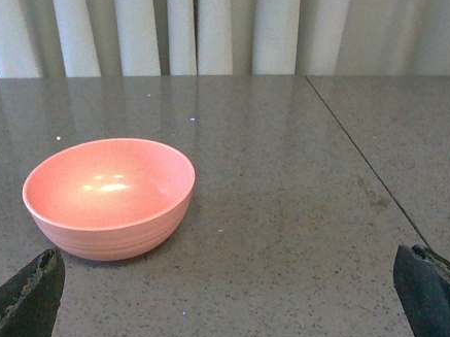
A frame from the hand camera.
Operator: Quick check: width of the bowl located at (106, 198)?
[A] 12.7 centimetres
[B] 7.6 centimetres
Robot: [A]
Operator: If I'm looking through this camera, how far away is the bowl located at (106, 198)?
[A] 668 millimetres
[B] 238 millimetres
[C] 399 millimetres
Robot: [C]
